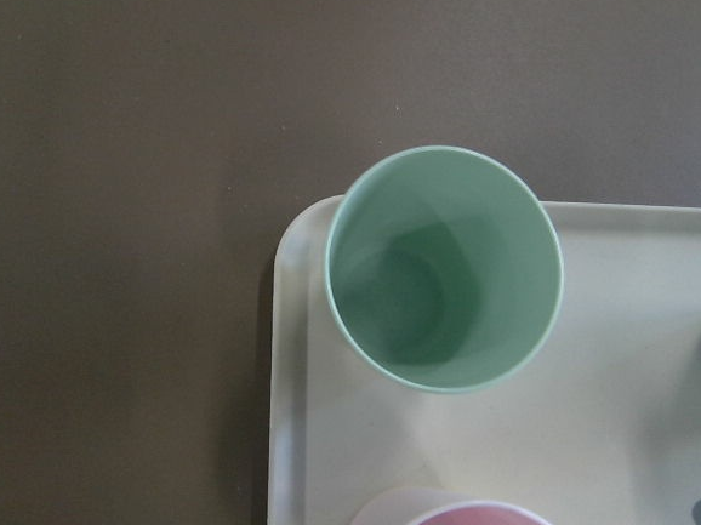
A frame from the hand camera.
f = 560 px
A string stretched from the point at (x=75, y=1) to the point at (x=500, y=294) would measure 236 mm.
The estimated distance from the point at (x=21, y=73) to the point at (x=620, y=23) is 303 mm.
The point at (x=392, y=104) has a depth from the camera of 276 mm.
